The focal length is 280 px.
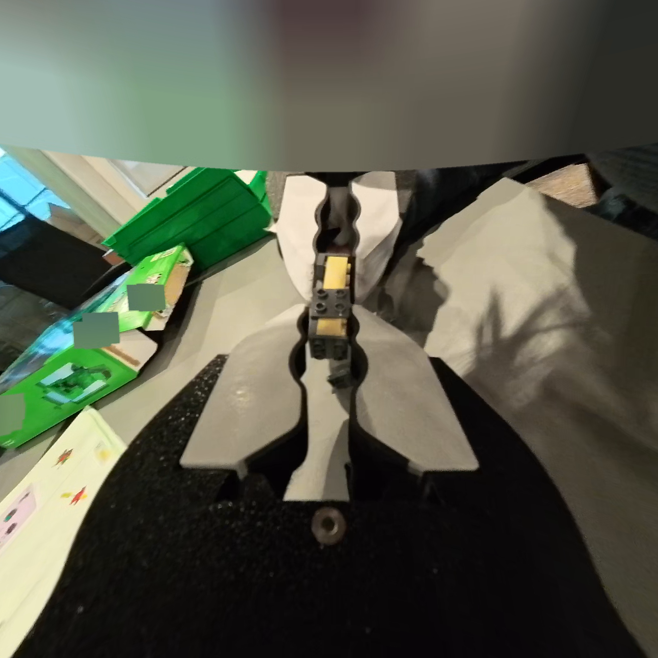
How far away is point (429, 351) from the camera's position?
0.180m

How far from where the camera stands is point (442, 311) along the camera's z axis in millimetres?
196

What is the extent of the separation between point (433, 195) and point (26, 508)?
1.662 feet

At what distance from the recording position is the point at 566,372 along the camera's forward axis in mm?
136

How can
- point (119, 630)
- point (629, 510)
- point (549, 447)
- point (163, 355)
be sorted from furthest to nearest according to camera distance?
point (163, 355), point (549, 447), point (629, 510), point (119, 630)

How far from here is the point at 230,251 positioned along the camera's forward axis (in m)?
0.505

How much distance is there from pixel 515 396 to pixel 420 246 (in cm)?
15.9

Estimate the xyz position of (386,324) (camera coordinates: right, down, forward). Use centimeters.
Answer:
(2.2, -0.2, 11.2)

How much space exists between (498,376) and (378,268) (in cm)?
8.5

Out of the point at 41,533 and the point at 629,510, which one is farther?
the point at 41,533

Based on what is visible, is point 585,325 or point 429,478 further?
point 585,325

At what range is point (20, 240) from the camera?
1077mm

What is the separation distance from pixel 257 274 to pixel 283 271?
0.172ft

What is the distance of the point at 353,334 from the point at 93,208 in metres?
4.567

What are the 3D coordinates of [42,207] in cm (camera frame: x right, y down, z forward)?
(-363.3, -154.2, 354.9)

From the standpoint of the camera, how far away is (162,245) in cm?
49.2

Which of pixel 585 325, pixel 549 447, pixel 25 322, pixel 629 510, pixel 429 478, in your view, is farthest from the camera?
pixel 25 322

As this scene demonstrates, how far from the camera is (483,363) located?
0.158m

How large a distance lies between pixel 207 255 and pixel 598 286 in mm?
523

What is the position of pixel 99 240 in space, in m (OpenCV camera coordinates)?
(-2.949, -1.143, 3.598)

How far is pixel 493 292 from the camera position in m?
0.186

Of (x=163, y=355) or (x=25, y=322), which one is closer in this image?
(x=163, y=355)

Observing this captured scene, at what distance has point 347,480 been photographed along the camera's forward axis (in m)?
0.152
